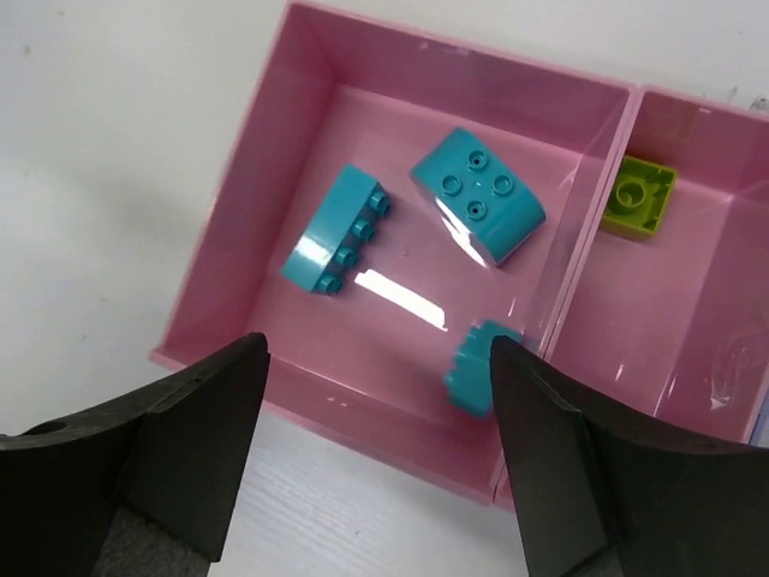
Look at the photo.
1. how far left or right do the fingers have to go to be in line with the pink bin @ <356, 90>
My estimate is 0.7 in to the left.
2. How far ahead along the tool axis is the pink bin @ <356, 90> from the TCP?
6.8 in ahead.
